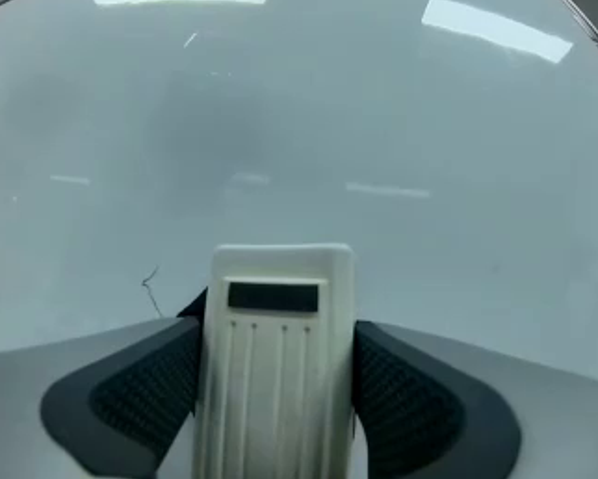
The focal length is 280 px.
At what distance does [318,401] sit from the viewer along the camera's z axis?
0.302 ft

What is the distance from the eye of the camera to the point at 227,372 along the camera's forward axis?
9.4 centimetres

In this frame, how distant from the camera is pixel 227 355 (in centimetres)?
9.5

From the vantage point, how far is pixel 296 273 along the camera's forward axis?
0.095 m

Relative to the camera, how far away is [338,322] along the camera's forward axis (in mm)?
93

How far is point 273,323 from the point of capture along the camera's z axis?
95 millimetres

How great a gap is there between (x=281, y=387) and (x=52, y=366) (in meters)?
0.068

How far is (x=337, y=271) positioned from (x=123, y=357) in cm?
6.7

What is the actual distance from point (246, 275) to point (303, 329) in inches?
1.05

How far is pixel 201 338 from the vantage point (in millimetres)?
100

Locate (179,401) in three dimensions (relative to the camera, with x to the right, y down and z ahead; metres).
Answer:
(-0.039, 0.056, 0.086)

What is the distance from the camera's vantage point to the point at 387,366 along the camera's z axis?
8.0 cm

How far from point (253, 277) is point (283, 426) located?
0.174 ft

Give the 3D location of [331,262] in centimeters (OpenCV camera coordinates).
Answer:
(1.1, 0.8, 9.4)

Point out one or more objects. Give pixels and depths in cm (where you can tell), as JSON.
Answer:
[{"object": "whiteboard", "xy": [292, 88]}, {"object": "ribbed eraser", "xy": [273, 392], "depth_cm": 9.3}]
